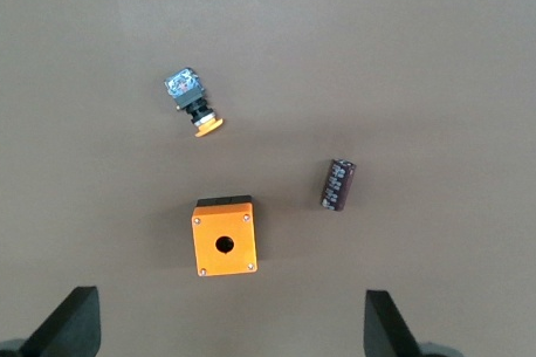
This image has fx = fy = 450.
The yellow-capped button located at [194, 103] sits 0.397 meters from the gripper's fingertips.
Compared with the jaws, the orange box located at [225, 238] is off to the left.
Looking down the gripper's axis, the fingertips are behind the orange box located at [225, 238] by 0.379 meters.
